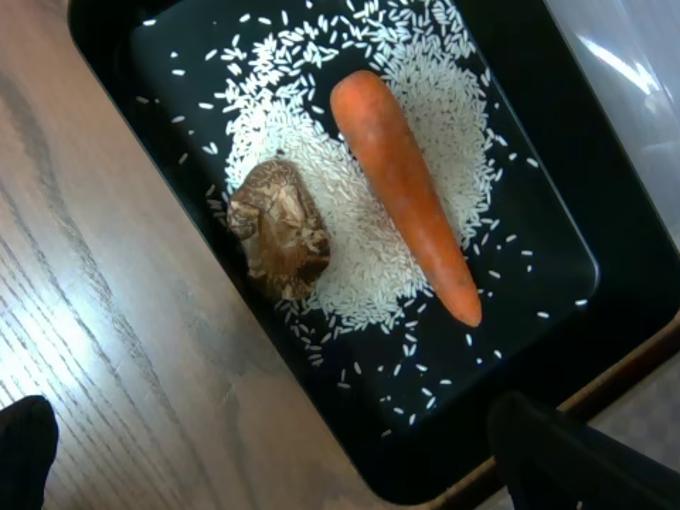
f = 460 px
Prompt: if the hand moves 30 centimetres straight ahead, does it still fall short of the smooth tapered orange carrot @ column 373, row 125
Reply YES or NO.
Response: NO

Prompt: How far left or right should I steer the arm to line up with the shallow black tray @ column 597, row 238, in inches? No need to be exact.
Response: right by 7

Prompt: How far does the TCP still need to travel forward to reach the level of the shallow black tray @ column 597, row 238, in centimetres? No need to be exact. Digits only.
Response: 16

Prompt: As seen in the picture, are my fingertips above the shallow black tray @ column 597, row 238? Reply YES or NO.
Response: NO

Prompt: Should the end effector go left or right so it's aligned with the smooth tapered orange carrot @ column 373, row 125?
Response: right

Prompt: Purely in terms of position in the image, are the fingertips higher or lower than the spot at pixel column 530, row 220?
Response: lower

